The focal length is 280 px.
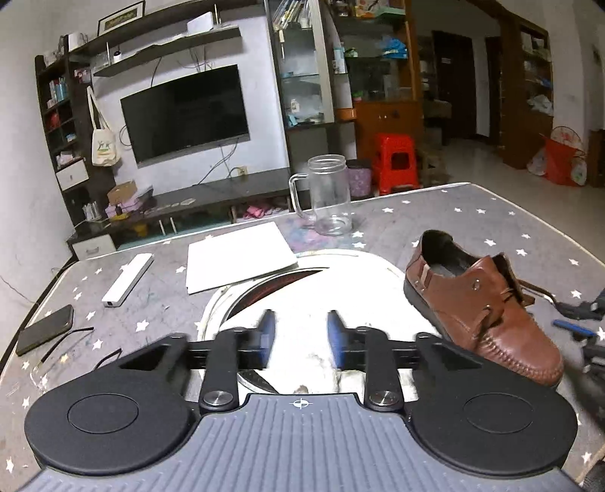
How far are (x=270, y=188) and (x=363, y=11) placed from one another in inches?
74.79

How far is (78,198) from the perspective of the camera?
6.233 feet

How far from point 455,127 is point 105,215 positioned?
500.9 centimetres

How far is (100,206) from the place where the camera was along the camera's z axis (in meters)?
1.979

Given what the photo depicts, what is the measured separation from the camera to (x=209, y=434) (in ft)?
0.162

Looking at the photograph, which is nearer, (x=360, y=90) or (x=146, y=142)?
(x=146, y=142)

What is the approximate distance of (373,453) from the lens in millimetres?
44

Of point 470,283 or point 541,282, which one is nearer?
point 470,283

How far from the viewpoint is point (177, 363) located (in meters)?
0.076

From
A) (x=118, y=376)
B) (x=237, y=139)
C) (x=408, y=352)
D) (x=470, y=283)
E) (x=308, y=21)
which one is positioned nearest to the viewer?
(x=118, y=376)

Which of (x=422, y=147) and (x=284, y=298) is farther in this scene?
(x=422, y=147)

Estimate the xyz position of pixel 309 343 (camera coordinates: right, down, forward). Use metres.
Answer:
(0.010, 0.112, 0.321)

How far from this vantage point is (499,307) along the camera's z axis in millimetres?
230

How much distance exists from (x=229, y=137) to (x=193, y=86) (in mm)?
549

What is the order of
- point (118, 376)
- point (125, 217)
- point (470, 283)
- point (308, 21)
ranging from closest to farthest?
point (118, 376)
point (470, 283)
point (308, 21)
point (125, 217)

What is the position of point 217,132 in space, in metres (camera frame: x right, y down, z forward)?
(-0.687, -0.967, 2.136)

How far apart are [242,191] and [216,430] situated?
2.066m

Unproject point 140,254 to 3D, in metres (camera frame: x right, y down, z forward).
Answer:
(-0.358, 0.012, 0.560)

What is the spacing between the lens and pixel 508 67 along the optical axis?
7.934 ft

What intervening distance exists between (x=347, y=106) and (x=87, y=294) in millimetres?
2268

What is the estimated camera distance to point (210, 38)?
5.422ft

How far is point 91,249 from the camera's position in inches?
74.43

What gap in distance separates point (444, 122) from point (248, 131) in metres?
3.370
